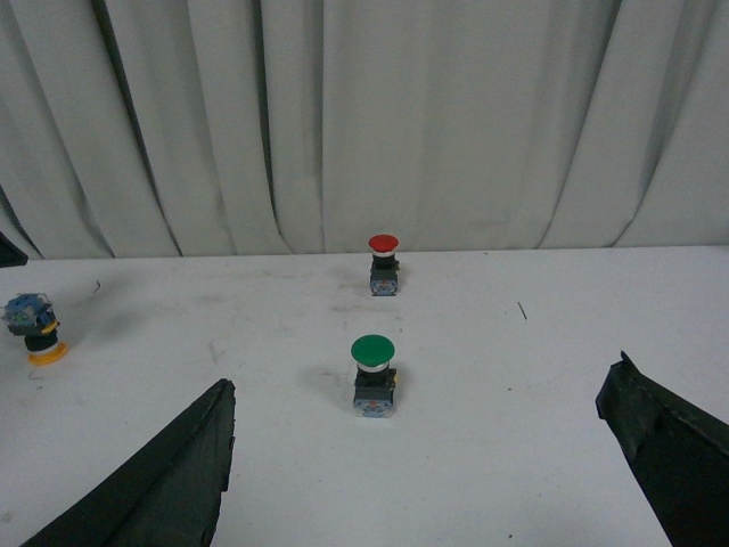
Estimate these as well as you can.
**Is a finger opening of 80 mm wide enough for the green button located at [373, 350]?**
Yes

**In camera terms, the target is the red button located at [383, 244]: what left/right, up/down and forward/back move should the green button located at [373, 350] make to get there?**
16 mm right / 106 mm up / 178 mm forward

